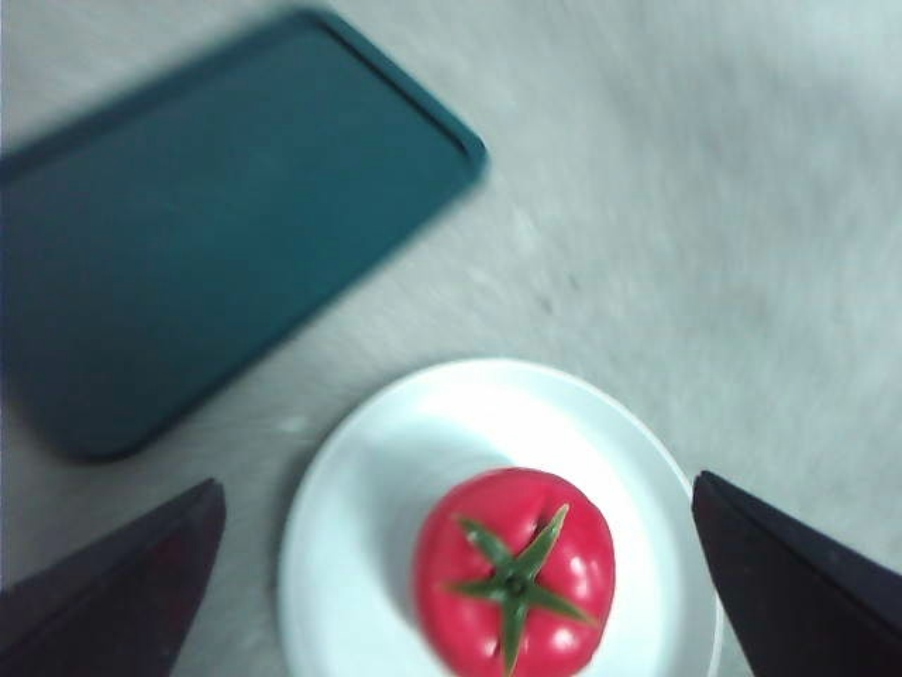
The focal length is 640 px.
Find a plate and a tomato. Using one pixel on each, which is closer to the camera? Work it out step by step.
Plate: at (453, 422), depth ≈ 30.7 cm
Tomato: at (515, 549), depth ≈ 23.0 cm
Depths: 23.0 < 30.7
Answer: tomato
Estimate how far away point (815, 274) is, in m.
0.41
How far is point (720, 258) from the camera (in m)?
0.39
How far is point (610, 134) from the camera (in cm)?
42.2
